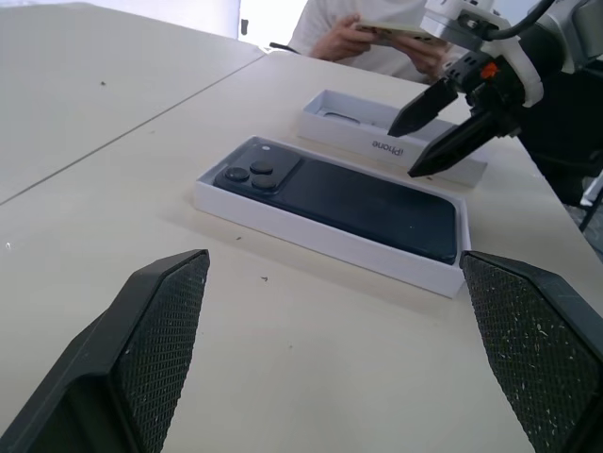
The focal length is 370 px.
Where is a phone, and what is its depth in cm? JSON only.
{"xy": [397, 216], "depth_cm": 24.3}
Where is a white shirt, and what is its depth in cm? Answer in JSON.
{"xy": [321, 14], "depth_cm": 89.2}
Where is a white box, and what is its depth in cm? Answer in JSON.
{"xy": [438, 277], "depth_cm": 21.4}
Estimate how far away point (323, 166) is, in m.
0.281
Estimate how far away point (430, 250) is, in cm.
21.9
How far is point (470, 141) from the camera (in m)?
0.291
